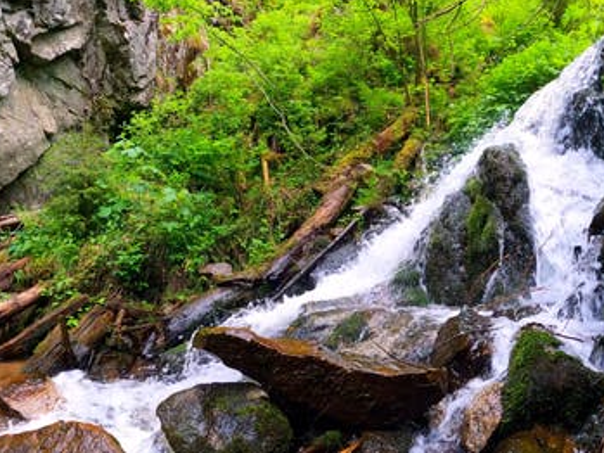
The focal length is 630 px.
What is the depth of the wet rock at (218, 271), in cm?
714.1
